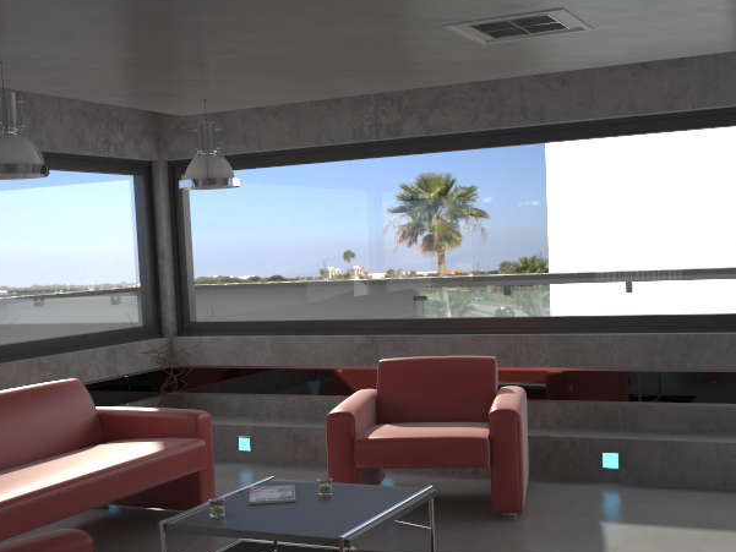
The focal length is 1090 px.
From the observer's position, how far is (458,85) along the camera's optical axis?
8.02 meters

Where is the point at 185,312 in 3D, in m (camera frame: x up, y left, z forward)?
(-0.32, 1.57, 9.29)

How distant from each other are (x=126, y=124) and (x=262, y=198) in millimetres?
1238

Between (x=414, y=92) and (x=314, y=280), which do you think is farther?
(x=314, y=280)

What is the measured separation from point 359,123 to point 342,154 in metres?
0.34

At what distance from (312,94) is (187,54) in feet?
5.57

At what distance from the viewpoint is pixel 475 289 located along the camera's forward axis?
27.0 ft

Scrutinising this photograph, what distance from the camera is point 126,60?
5527mm

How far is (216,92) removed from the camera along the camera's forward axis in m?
6.74

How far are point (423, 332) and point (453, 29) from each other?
3560 millimetres

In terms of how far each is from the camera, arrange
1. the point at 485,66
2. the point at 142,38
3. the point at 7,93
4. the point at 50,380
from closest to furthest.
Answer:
the point at 142,38 → the point at 7,93 → the point at 485,66 → the point at 50,380

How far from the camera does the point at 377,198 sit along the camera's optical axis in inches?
336

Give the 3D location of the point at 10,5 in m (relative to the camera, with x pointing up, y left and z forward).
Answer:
(1.04, 1.38, 4.25)

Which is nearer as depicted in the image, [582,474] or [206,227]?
[582,474]

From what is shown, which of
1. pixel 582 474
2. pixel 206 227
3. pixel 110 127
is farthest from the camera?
pixel 206 227

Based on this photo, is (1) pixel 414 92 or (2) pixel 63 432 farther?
(1) pixel 414 92

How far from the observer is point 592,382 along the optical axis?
25.2 ft

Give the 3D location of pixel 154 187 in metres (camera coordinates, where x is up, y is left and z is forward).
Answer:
(0.74, 1.80, 9.20)

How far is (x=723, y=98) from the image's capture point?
23.8ft

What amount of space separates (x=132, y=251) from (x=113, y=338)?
0.80 metres

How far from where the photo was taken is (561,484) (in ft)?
23.9

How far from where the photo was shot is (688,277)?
756cm

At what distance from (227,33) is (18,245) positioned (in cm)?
352
